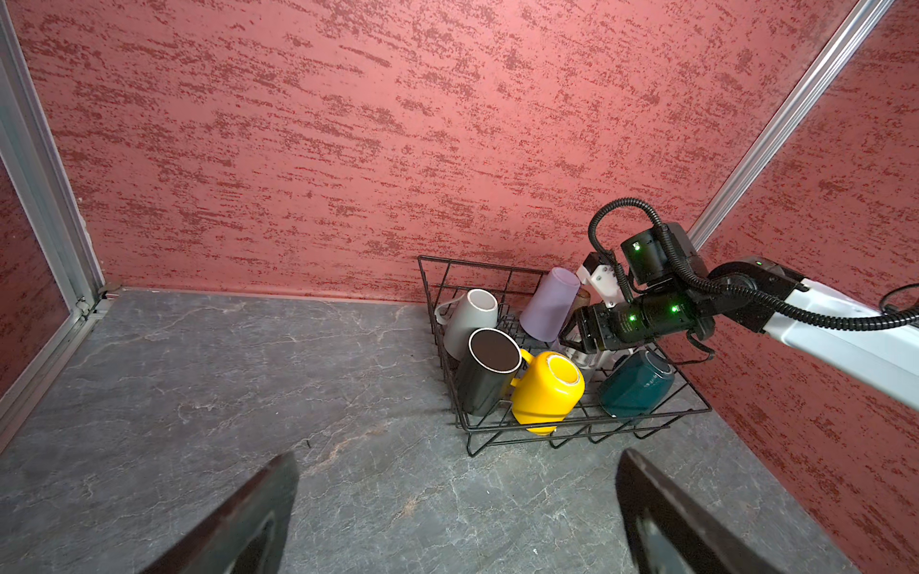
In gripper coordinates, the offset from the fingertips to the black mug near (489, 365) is 0.050 m right, 0.199 m down and 0.283 m forward.
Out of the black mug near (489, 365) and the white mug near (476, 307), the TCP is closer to the black mug.
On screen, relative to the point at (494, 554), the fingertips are higher.
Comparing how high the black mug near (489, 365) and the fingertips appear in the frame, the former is higher.
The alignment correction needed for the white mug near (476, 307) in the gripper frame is 0.039 m right and 0.172 m down.
